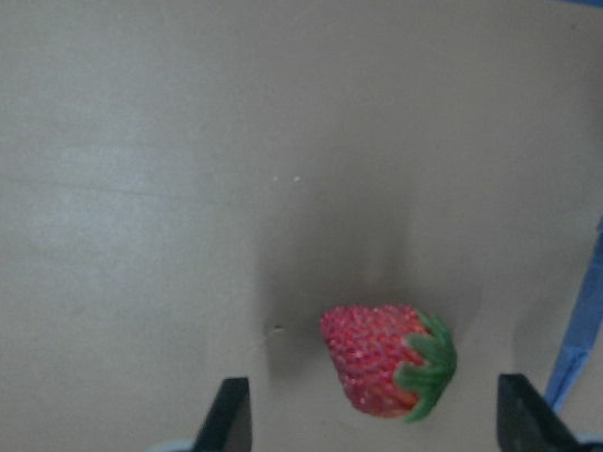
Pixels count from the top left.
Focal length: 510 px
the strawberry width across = 3.3 centimetres
